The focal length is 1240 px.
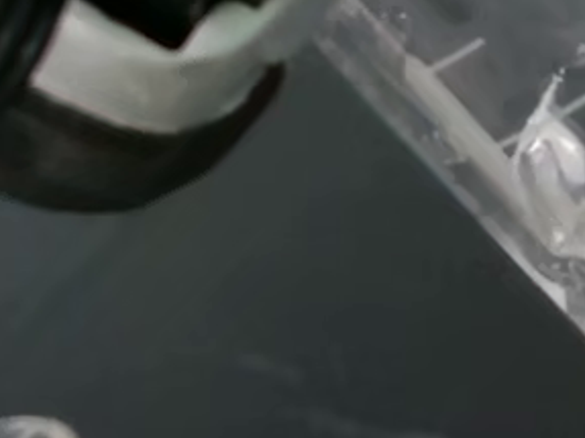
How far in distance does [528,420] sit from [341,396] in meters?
0.073

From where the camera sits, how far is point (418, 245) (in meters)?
0.454

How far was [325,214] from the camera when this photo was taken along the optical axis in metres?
0.509

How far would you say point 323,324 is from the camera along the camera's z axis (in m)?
0.437

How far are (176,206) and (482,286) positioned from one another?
8.18 inches

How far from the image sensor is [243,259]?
508 millimetres

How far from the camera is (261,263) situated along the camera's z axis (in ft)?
1.632

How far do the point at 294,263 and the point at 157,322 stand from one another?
5.9 centimetres

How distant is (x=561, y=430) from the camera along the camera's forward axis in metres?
0.335

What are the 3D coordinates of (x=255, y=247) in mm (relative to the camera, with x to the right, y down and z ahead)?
(-15, 12, 512)

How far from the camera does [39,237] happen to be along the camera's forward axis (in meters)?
0.622

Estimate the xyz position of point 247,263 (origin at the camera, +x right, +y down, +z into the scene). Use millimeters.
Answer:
(-18, 18, 503)

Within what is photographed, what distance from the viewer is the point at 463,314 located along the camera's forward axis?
0.404 metres

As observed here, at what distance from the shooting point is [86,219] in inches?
24.22

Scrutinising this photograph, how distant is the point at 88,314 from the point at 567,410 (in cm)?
24.7

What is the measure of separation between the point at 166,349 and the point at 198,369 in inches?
1.09

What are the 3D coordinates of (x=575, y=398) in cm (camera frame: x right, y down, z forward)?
(8.0, 5.1, 34.4)

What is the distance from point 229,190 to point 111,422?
15.6 cm
